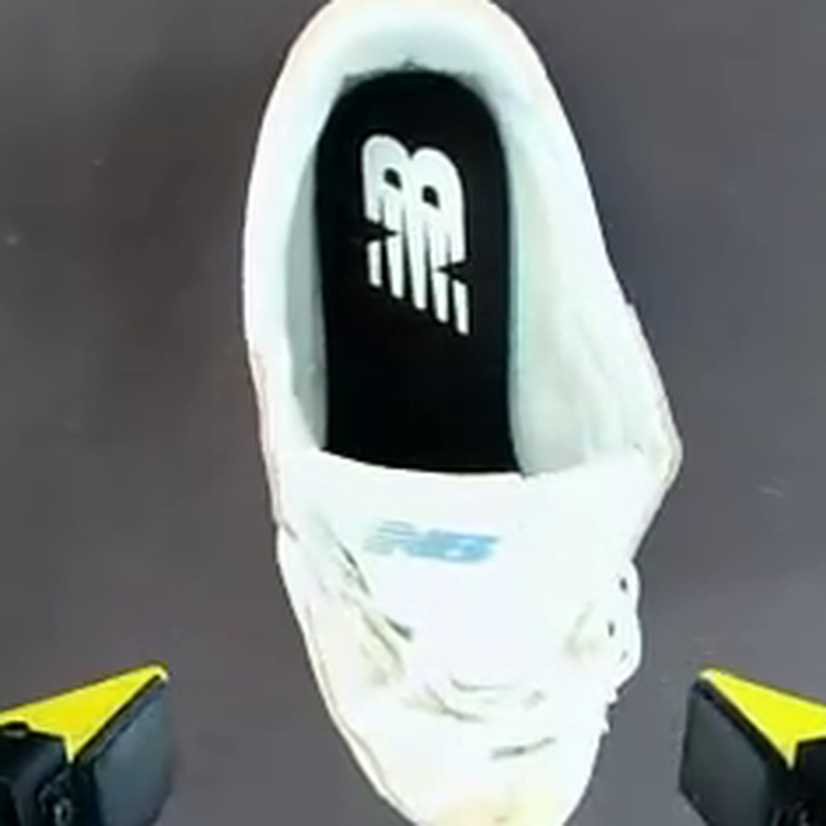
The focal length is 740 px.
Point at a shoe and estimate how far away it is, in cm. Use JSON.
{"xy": [467, 421], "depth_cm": 22.3}
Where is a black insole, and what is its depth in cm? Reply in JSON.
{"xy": [411, 176], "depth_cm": 20.7}
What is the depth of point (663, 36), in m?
0.24
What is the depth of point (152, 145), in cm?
24.1
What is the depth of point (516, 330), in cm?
21.3
